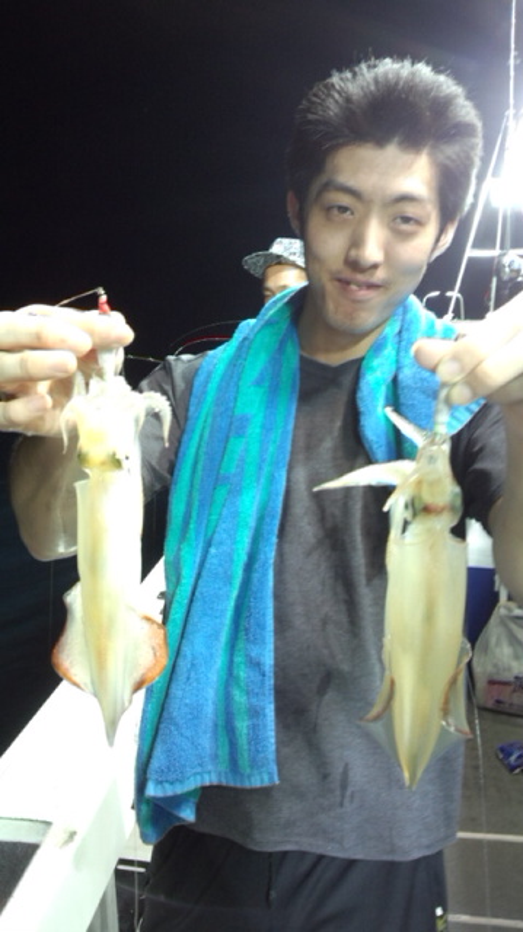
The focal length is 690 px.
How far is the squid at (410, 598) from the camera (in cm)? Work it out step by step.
Edges: (385, 408), (437, 749)
Real size ≈ 22.8 cm
Apparent size = √((437 - 385)² + (749 - 408)²) = 345 px
Depth = focal length × real size / apparent size = 690 × 22.8 / 345 = 45.6 cm
